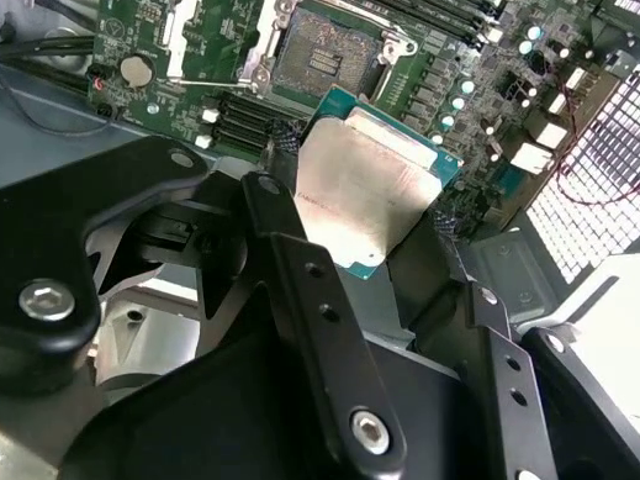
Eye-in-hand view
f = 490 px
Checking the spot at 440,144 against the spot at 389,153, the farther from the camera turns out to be the spot at 440,144.
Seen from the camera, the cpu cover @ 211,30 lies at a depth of 303 millimeters.
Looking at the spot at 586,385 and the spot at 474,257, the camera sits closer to the spot at 586,385.
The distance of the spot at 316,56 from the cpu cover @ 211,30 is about 68 millimeters.
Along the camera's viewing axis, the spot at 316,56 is 310 millimeters out.
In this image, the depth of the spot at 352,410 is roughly 65 millimeters.
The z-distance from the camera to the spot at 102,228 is 81 millimeters.
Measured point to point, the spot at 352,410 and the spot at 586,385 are 64 millimeters apart.
